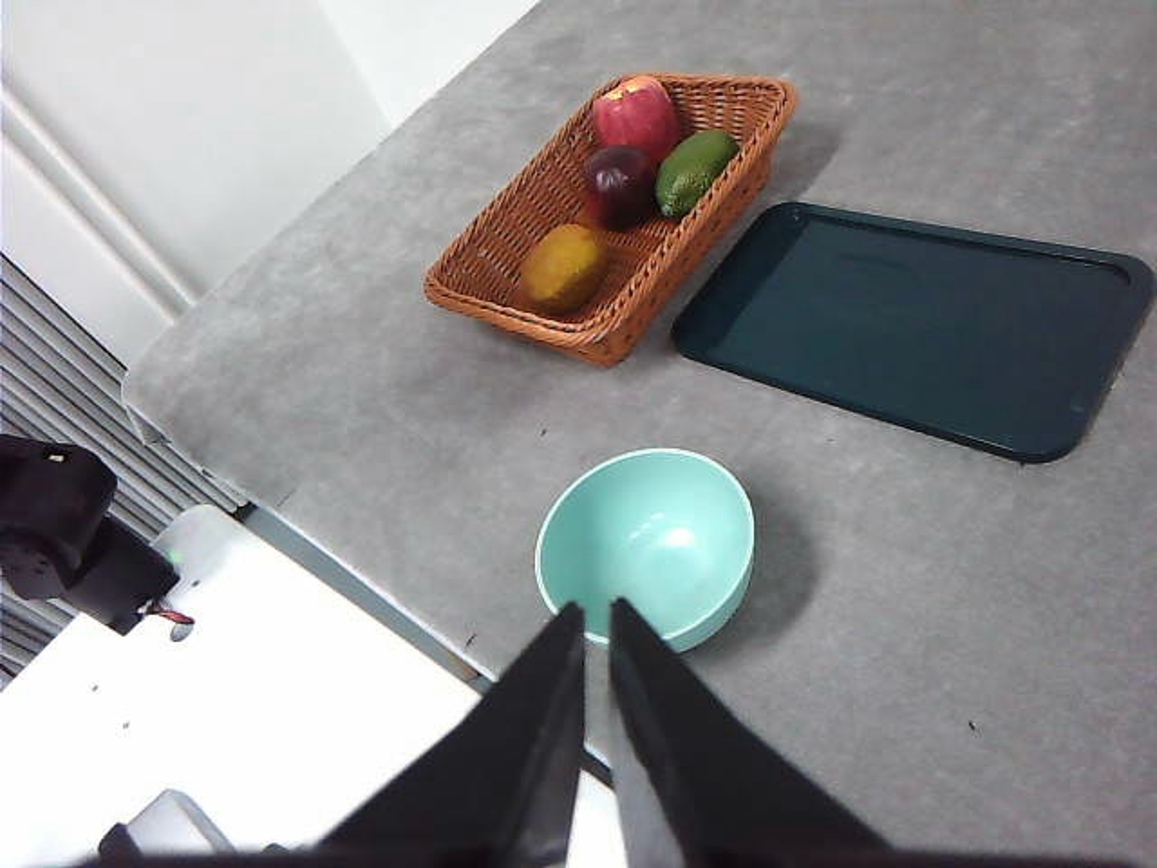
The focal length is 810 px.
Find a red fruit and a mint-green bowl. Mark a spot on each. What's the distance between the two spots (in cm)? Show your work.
Red fruit: at (633, 113), depth ≈ 65.9 cm
Mint-green bowl: at (653, 528), depth ≈ 48.3 cm
Gap in the image plane ≈ 31.5 cm
Depth gap = 65.9 − 48.3 = 17.6 cm
Total distance = √(gap in the image plane² + depth gap²) = √(31.5² + 17.6²) = 36.1 cm
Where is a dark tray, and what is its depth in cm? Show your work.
Location: (973, 339)
Edge pixels: (729, 254), (1113, 370)
Size in pixels = √((1113 − 729)² + (370 − 254)²) = 401 px
Real size ≈ 26.6 cm
Depth = focal length × real size ÷ size in pixels = 810 × 26.6 ÷ 401 = 53.7 cm
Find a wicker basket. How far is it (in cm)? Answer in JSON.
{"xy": [472, 281], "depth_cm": 65.0}
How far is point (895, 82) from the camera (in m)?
0.689
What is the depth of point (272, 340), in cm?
75.8
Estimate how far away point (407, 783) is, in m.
0.076
